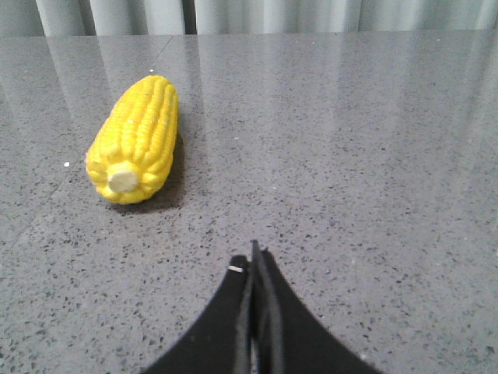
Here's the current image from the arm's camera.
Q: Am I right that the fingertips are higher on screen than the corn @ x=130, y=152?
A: no
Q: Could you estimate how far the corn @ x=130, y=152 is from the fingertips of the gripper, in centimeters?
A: approximately 13 centimeters
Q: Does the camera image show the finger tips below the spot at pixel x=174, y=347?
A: no
